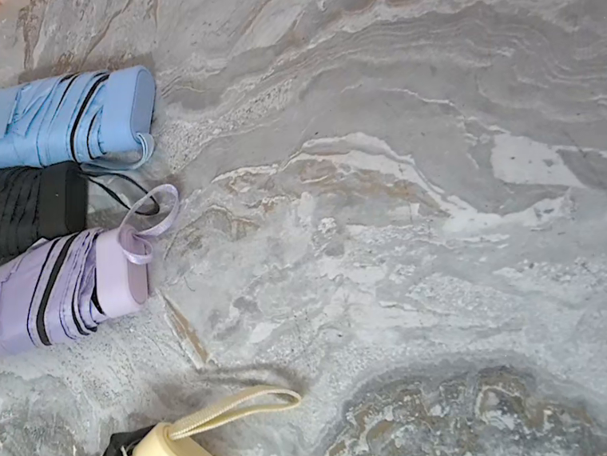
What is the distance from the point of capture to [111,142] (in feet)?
1.14

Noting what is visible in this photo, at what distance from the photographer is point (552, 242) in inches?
10.84

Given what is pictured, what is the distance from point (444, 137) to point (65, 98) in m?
0.24

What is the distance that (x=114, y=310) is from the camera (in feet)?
1.02

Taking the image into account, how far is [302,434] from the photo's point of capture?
0.941 feet

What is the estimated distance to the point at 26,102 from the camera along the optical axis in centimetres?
36.3

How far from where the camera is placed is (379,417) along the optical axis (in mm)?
278

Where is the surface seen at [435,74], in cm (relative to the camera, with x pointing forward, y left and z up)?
(30.9, -5.9, 7.0)

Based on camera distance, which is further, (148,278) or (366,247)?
(148,278)

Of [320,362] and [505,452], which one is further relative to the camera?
[320,362]

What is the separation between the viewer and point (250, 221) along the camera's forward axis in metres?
0.33

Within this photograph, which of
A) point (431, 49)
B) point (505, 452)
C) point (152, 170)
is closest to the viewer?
point (505, 452)

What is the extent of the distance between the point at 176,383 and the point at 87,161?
16.0 centimetres

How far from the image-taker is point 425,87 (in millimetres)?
310

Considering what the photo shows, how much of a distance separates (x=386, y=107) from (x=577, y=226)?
99 mm

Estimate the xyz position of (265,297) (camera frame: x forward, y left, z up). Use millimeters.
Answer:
(311, 23, -37)

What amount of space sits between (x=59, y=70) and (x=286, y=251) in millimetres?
249

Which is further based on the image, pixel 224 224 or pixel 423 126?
pixel 224 224

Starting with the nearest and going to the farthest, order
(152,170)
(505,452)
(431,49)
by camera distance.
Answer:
(505,452)
(431,49)
(152,170)

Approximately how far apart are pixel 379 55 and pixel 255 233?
109 mm

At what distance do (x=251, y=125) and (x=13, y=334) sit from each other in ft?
0.66

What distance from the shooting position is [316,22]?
0.34 metres

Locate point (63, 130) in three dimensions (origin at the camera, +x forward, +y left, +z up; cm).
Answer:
(34.9, 16.5, 6.5)
